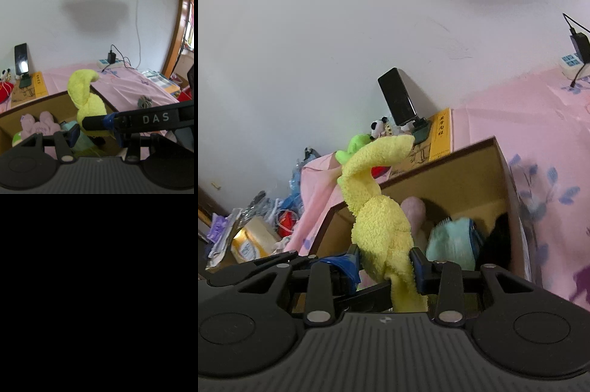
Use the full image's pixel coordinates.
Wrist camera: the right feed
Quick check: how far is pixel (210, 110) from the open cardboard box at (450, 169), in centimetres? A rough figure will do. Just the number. 121
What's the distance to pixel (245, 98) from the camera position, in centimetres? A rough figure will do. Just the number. 74
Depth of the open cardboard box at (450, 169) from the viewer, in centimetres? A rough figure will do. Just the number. 30
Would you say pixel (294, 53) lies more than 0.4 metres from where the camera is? yes
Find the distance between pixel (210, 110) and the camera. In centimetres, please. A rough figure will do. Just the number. 81
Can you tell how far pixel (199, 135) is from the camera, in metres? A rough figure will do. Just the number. 0.98
